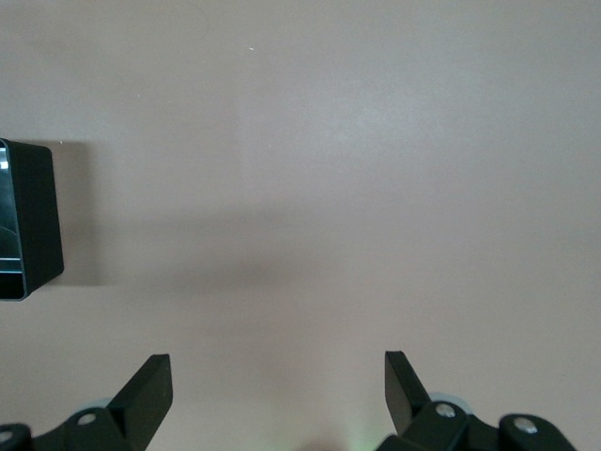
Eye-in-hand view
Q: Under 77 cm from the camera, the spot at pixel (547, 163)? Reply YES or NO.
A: YES.
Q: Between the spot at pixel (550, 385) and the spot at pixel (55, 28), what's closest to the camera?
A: The spot at pixel (55, 28).
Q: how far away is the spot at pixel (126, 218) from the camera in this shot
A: 62.6 cm.
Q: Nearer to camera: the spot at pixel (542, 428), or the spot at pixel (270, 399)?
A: The spot at pixel (542, 428).
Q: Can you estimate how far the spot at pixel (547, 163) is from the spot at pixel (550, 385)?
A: 40.6 cm.
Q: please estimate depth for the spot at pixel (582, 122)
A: 57.9 cm.
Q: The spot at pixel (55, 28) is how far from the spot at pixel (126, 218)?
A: 31.7 cm.
